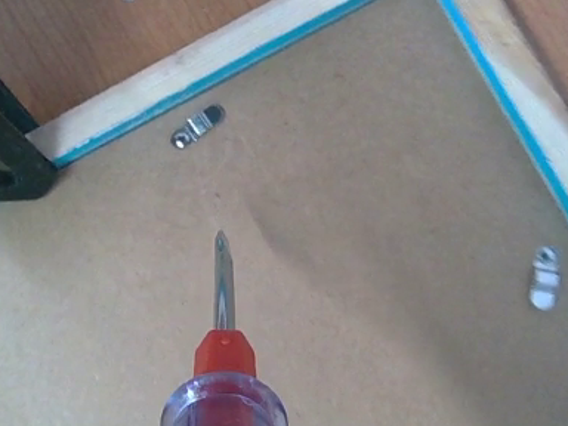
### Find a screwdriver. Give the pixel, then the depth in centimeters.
(x=225, y=358), 12.2 cm

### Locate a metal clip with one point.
(x=198, y=127)

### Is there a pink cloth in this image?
Nope.

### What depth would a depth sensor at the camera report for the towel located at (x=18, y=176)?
This photo doesn't show any towel.

